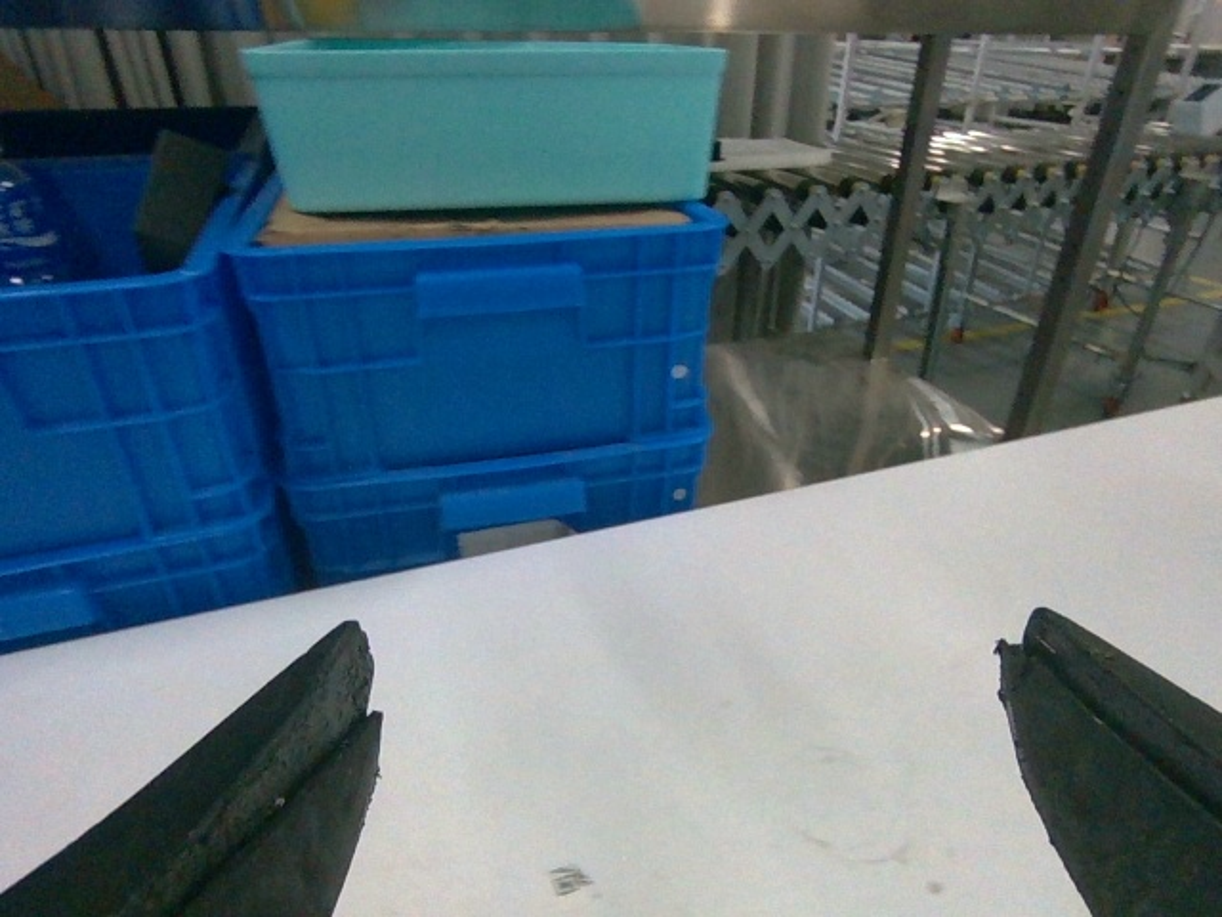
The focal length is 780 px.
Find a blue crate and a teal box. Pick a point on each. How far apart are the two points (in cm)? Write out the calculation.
Blue crate: pixel (443, 352), depth ≈ 50.7 cm
Teal box: pixel (379, 125), depth ≈ 50.4 cm
Offset across the image ≈ 15.5 cm
Depth offset = 50.7 − 50.4 = 0.3 cm
Distance = √(offset across the image² + depth offset²) = √(15.5² + 0.3²) = 15.5 cm
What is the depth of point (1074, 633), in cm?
9.3
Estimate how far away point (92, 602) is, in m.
0.465
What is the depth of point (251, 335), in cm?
48.7
